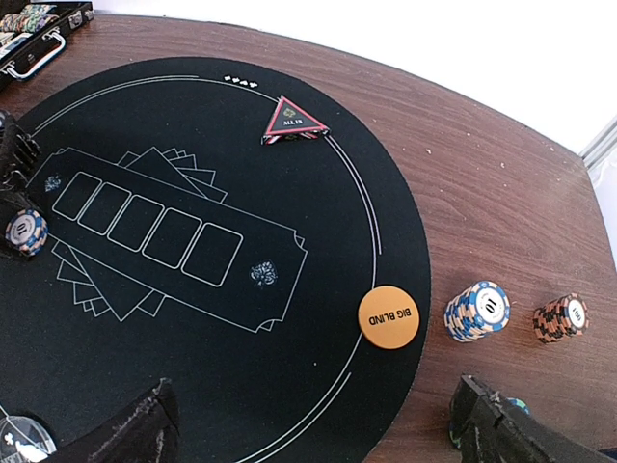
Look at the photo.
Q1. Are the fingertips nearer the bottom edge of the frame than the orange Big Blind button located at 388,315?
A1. yes

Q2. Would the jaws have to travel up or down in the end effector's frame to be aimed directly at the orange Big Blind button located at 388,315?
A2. down

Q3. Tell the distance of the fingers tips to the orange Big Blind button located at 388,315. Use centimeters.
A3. 15.1

